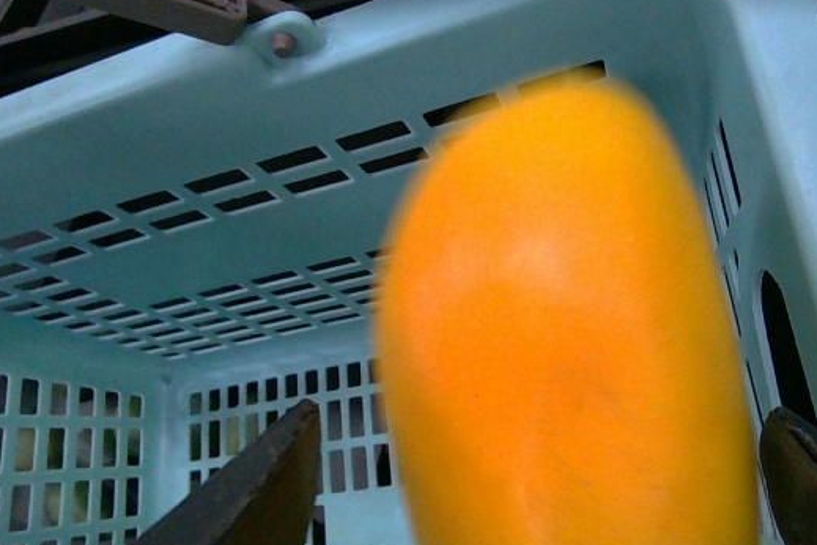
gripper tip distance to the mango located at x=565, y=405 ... 13 millimetres
